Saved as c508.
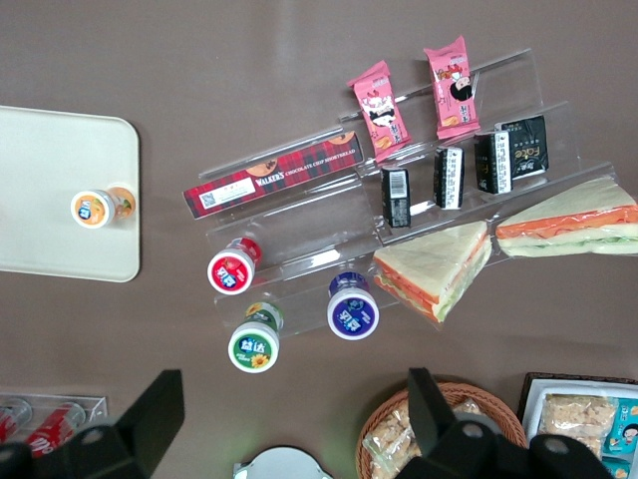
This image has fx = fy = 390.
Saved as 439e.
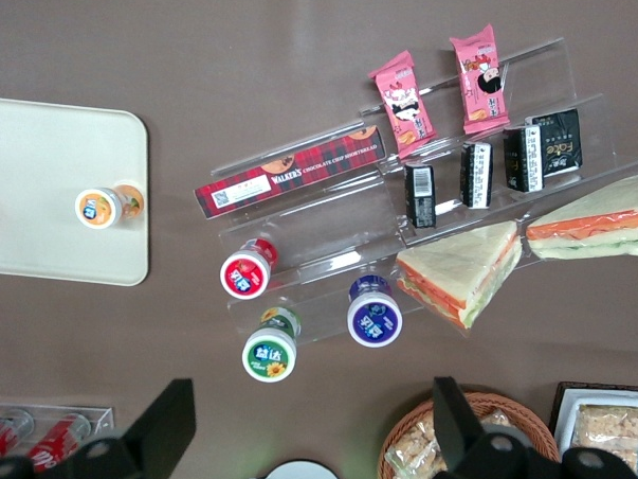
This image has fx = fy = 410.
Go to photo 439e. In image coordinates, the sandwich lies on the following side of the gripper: right.
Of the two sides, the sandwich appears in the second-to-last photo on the right.
